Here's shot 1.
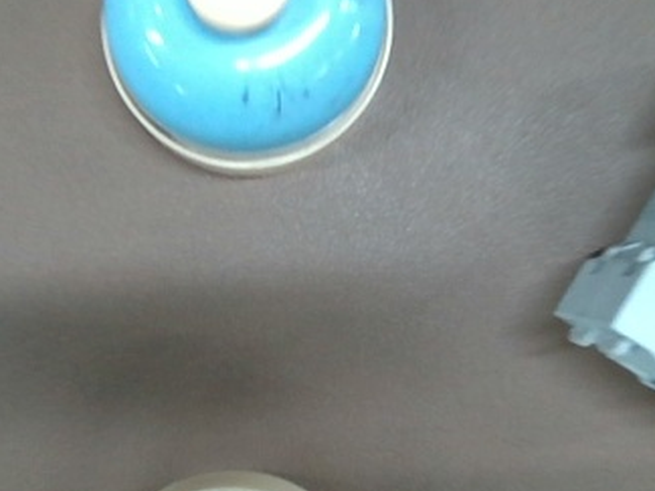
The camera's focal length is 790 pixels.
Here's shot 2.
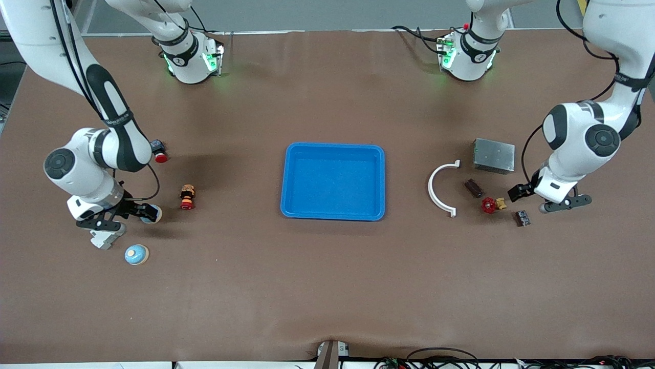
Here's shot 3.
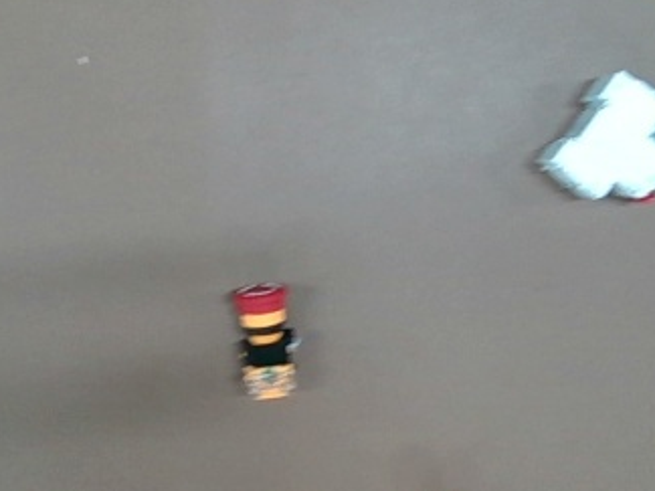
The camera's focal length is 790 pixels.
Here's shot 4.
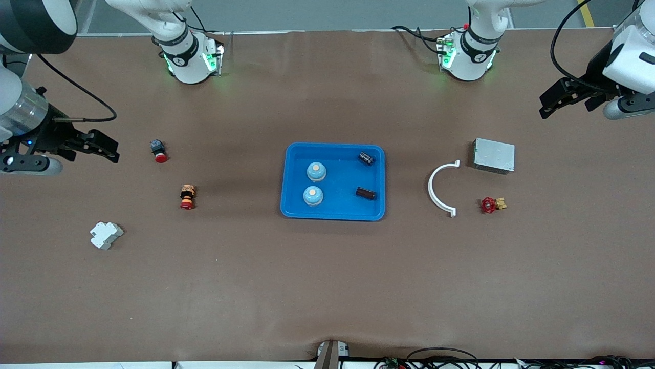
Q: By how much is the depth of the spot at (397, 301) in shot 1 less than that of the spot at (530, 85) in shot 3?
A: 37.6 centimetres
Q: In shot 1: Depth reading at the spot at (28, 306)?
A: about 17.9 centimetres
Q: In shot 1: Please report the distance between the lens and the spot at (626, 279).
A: about 15.9 centimetres
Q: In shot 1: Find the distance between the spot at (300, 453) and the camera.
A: about 18.2 centimetres
